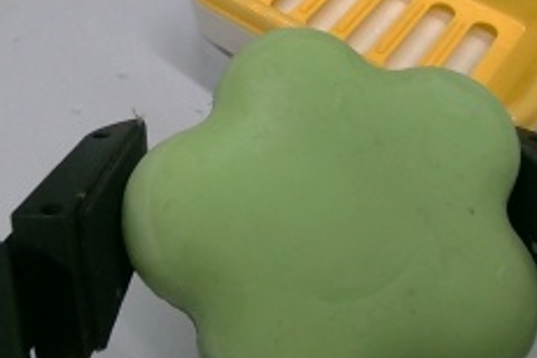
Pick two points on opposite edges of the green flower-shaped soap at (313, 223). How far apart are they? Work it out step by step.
Actual span ≈ 5.0 cm
Edge pixels: (132, 252), (508, 193)
Apparent span = √((508 − 132)² + (252 − 193)²) = 381 px
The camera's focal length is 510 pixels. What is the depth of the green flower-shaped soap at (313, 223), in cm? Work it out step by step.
Depth = focal length × actual span ÷ apparent span = 510 × 5.0 ÷ 381 = 6.7 cm
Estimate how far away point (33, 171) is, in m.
0.181
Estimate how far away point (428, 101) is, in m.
0.068
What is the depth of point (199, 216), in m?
0.063
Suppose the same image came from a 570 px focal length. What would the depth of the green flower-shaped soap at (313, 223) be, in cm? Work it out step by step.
Depth = focal length × actual span ÷ apparent span = 570 × 5.0 ÷ 381 = 7.5 cm
